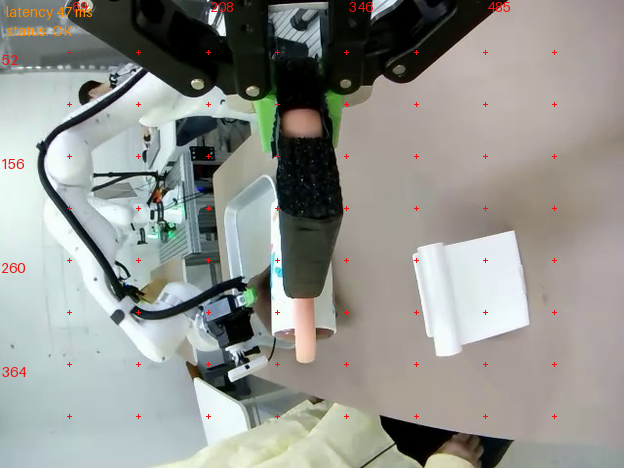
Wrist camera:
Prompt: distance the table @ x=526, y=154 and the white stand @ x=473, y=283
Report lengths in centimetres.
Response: Around 14.5 cm, point to point.

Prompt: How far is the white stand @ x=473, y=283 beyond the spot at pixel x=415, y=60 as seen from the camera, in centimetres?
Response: Estimated 22.6 cm.

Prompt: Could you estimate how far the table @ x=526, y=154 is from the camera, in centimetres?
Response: Its depth is about 31.1 cm.

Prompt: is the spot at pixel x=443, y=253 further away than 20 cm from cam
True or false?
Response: true

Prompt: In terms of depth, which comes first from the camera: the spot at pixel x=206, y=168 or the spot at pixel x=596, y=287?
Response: I'd say the spot at pixel x=596, y=287.

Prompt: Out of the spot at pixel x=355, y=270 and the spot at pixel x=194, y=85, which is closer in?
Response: The spot at pixel x=194, y=85, it seems.

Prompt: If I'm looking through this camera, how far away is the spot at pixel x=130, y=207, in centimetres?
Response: Roughly 189.0 cm.

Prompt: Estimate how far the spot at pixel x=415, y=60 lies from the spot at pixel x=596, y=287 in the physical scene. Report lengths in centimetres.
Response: Straight line: 30.9 cm.

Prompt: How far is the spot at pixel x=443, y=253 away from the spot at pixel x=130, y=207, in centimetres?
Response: Just about 195.4 cm.

